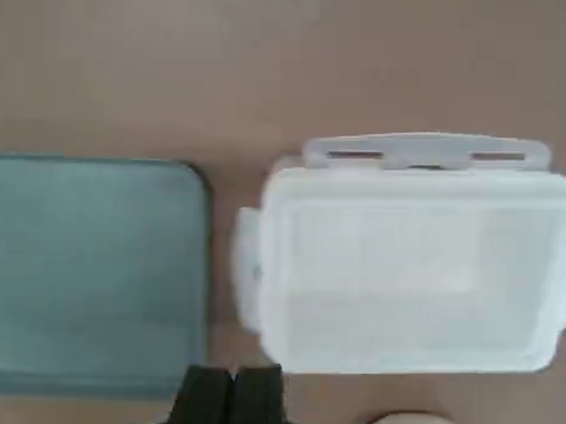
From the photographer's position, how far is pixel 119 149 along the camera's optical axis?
0.421 m

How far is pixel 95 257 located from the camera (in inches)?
17.27

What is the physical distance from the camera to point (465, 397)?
512 millimetres

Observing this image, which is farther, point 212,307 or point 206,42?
point 212,307

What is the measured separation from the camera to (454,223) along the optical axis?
45.2 centimetres

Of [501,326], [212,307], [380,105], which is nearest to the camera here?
[501,326]

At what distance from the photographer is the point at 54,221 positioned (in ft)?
1.404

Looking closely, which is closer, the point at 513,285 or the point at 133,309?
the point at 513,285

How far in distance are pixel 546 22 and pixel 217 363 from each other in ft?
1.421

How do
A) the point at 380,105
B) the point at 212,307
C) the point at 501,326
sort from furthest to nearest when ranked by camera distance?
the point at 212,307 > the point at 380,105 > the point at 501,326

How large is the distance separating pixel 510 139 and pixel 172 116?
299mm

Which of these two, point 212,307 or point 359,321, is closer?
point 359,321

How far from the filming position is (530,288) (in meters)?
0.381

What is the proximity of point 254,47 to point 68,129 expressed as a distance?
17.7 cm

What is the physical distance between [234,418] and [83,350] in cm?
41.0

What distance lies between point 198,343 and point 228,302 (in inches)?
2.00

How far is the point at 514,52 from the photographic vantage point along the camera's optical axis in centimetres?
41.9

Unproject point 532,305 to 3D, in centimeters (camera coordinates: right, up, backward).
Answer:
(19.7, -7.4, -37.8)

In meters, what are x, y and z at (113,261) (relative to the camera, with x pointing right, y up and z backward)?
(-0.160, -0.047, -0.441)

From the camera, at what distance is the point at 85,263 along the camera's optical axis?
440 mm

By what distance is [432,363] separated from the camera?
0.369 meters

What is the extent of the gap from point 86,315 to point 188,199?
158 millimetres

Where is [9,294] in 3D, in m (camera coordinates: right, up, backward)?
(-0.265, -0.080, -0.444)
